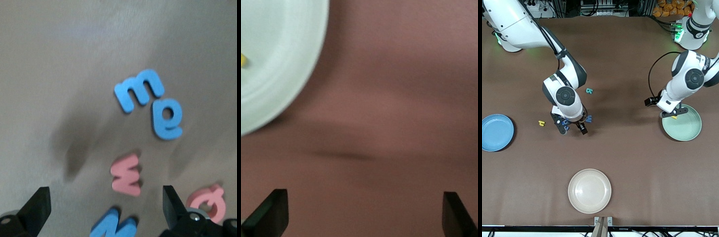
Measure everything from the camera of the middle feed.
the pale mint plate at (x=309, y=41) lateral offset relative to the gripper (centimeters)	4 to the left
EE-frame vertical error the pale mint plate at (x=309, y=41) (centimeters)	10 up
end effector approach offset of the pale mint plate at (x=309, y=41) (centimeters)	1
